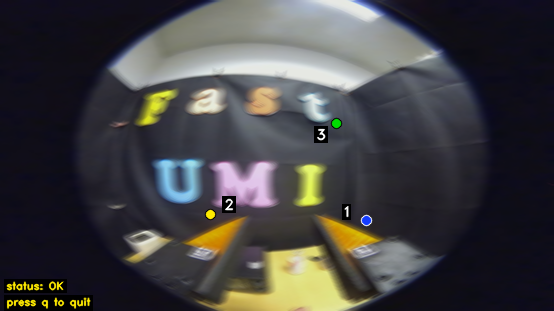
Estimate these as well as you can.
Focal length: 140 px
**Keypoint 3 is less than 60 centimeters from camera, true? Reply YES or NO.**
NO

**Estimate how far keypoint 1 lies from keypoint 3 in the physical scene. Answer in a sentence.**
Between keypoint 3 and keypoint 1, the distance is 86.3 centimeters.

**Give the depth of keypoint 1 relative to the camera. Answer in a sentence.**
In camera coordinates, keypoint 1 has a depth of 79.7 centimeters.

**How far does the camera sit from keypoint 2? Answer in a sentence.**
The z-distance from the camera to keypoint 2 is 73.2 centimeters.

